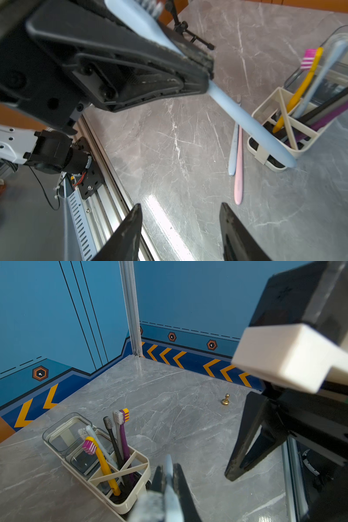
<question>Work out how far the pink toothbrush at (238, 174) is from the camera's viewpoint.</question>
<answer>294 mm.</answer>
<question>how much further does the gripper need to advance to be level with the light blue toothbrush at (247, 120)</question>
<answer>27 mm.</answer>
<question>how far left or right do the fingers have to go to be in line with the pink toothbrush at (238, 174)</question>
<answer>114 mm right.</answer>
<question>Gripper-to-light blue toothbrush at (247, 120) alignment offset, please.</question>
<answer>44 mm right, 49 mm up.</answer>
